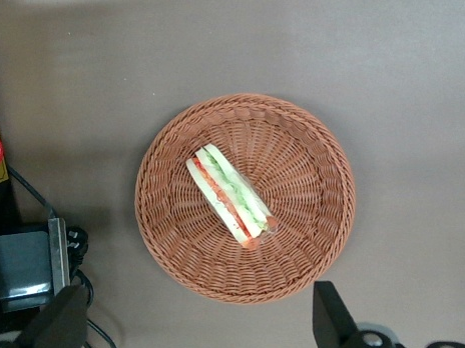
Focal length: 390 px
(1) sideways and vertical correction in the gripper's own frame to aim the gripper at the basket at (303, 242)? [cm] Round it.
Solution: 9 to the right; 14 down
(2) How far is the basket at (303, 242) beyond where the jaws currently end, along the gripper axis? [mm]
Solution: 389
